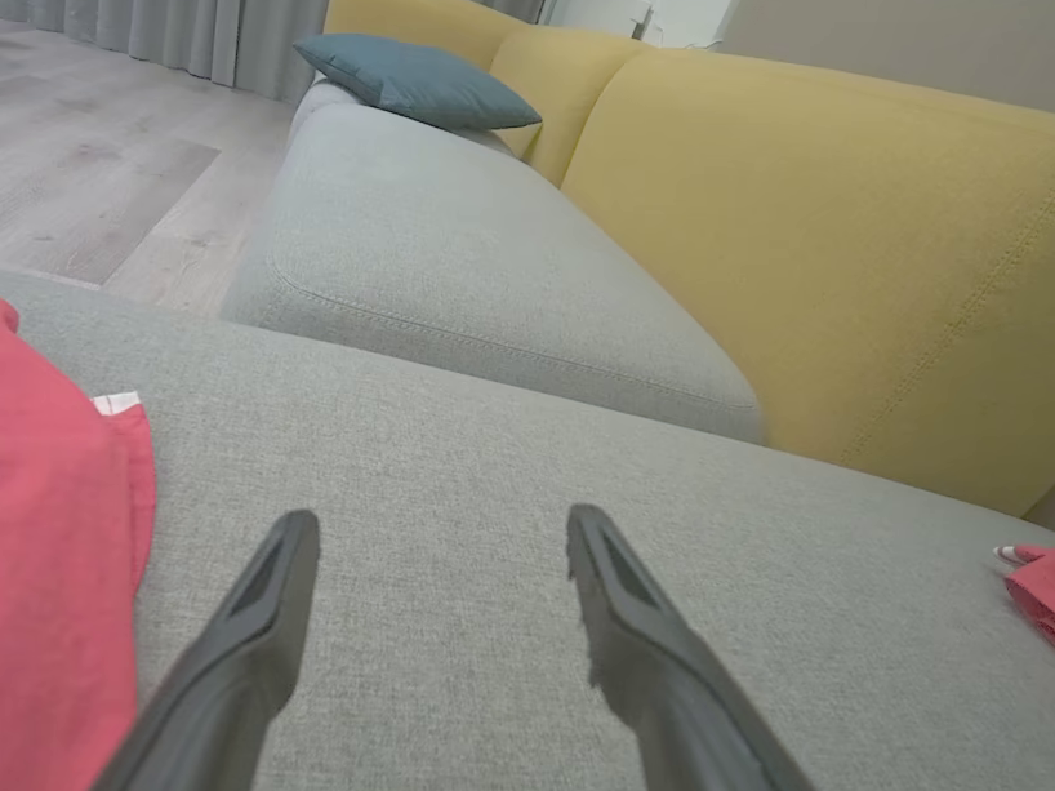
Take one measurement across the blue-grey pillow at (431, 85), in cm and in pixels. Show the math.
Actual size ≈ 65.0 cm
Endpoints: (297, 42), (541, 120)
Apparent size = √((541 − 297)² + (120 − 42)²) = 256 px
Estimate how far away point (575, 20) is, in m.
2.544
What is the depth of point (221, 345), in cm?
33.4
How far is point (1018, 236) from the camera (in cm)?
51.8
